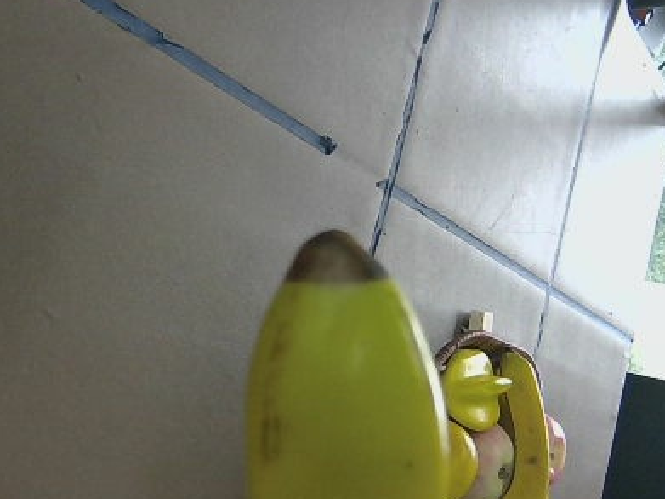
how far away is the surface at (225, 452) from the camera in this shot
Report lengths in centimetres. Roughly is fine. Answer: 53
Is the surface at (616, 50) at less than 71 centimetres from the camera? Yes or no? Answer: No.
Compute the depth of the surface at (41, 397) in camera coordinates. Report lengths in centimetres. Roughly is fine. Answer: 41
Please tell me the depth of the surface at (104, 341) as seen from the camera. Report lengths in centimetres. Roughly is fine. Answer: 44
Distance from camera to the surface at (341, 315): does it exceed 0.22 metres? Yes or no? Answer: No.
